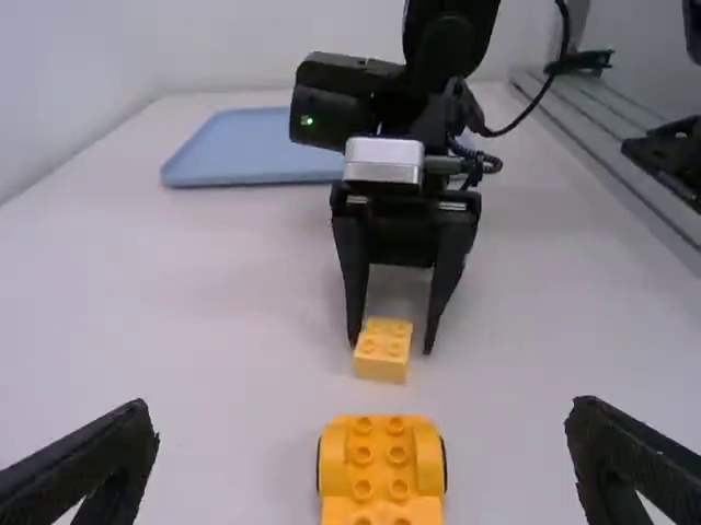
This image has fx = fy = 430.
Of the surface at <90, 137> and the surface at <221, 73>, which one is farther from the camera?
the surface at <221, 73>
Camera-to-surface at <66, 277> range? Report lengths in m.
approx. 0.357 m
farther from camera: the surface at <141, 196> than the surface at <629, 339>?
yep
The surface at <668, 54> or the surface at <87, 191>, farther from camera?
the surface at <668, 54>
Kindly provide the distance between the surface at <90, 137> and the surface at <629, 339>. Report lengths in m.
approx. 0.748 m
